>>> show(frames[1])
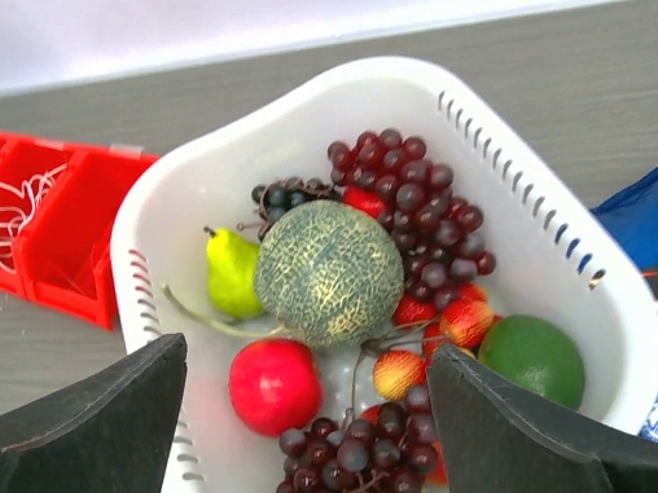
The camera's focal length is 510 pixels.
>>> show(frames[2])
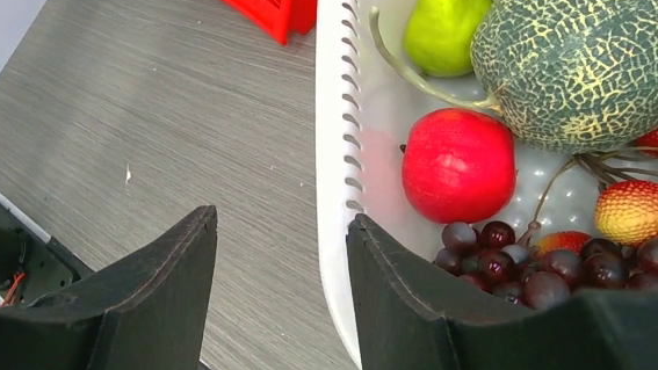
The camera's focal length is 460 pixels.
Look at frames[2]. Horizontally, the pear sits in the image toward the right.
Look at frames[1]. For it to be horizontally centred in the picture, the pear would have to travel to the right.
